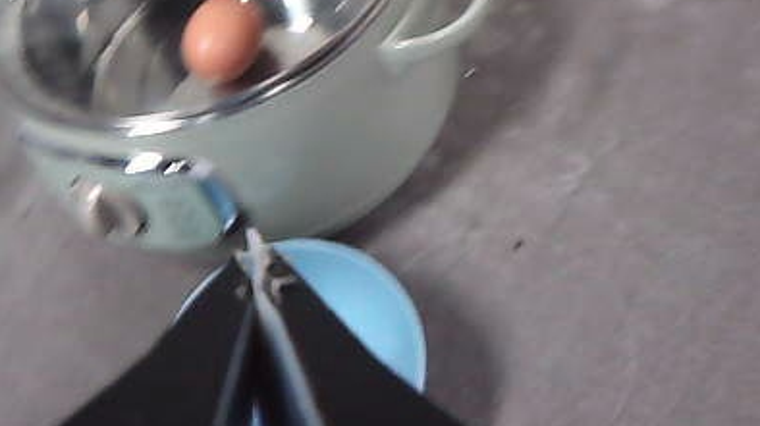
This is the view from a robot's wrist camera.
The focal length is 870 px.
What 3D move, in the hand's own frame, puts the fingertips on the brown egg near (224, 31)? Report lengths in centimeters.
In the gripper frame, the offset from the fingertips to the brown egg near (224, 31) is 1.8 cm to the left, 6.1 cm down and 34.2 cm forward.
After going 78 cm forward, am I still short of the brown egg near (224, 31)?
No
